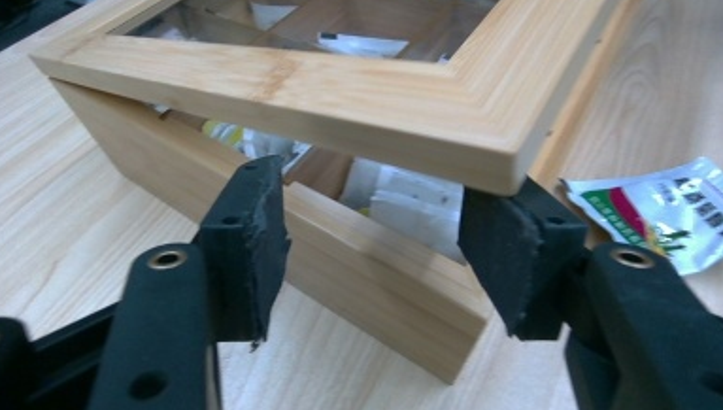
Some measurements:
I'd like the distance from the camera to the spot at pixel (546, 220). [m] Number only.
0.075
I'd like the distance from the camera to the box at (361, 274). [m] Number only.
0.142
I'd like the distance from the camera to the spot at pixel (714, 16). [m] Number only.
0.329
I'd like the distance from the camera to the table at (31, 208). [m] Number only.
0.241
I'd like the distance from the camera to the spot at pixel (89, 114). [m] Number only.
0.200
